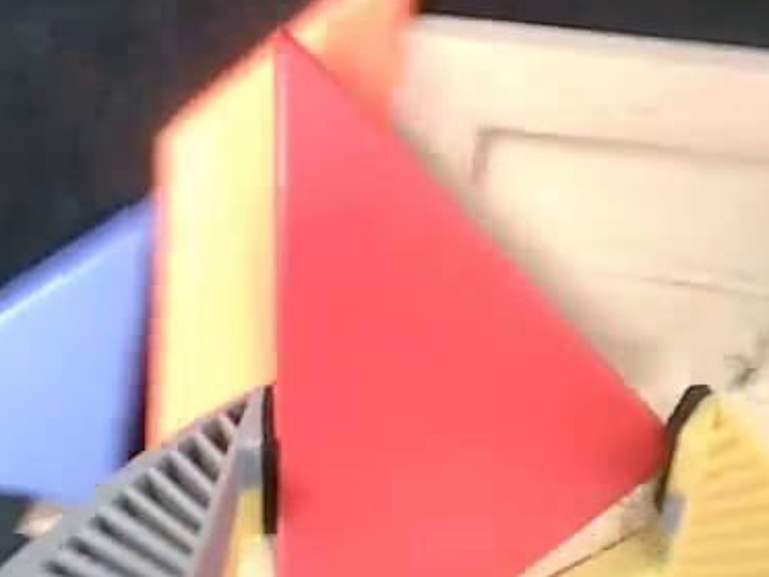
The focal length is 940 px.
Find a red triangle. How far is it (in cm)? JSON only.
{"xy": [453, 429], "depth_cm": 11.4}
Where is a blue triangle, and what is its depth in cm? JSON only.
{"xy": [17, 398], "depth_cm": 12.5}
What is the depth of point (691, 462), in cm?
11.3
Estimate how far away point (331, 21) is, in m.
0.10
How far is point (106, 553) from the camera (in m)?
0.09
